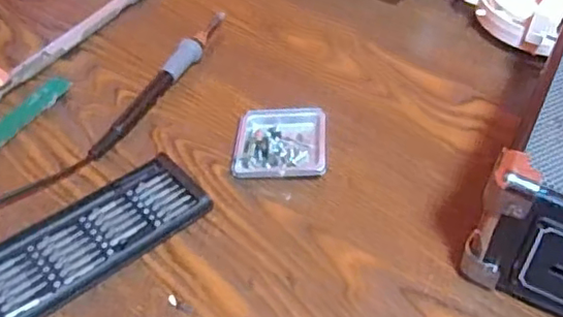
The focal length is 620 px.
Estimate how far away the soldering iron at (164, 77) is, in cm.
53.6
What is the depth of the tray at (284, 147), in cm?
49.1
